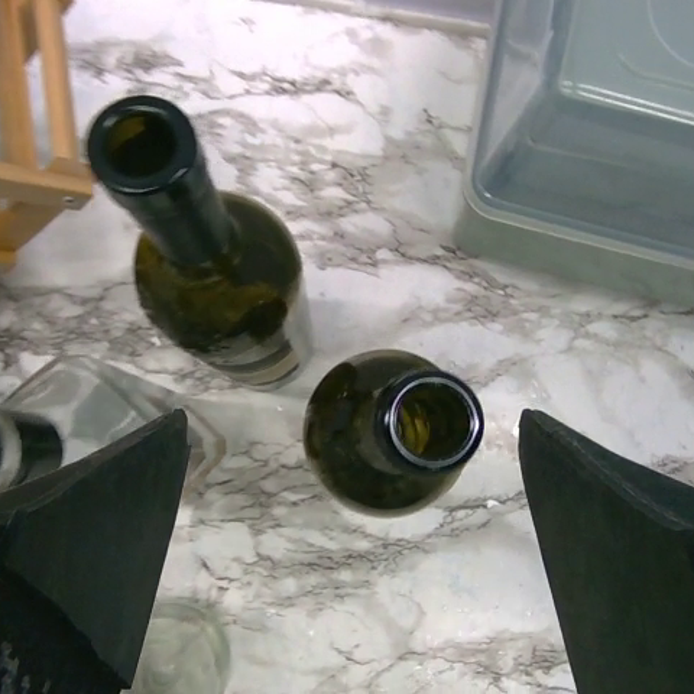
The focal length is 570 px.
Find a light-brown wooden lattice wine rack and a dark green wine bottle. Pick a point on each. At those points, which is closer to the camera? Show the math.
Light-brown wooden lattice wine rack: at (19, 194), depth ≈ 26.6 cm
Dark green wine bottle: at (219, 281), depth ≈ 22.3 cm
Depths: 22.3 < 26.6
Answer: dark green wine bottle
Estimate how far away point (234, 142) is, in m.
0.460
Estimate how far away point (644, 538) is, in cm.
7.8
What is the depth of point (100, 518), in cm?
10.2
